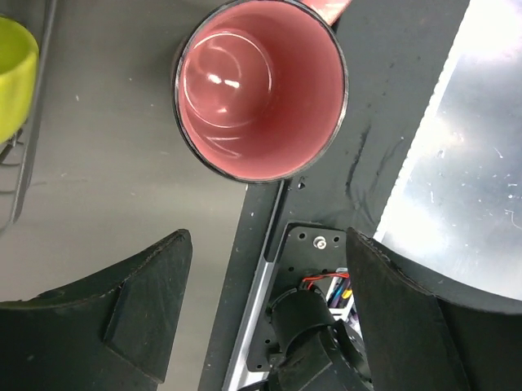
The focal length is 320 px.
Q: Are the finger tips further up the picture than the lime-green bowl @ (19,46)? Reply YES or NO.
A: NO
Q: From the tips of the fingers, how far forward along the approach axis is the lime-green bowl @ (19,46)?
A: 72 millimetres
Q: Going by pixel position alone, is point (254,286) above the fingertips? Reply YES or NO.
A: NO
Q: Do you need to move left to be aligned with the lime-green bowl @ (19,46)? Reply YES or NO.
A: YES
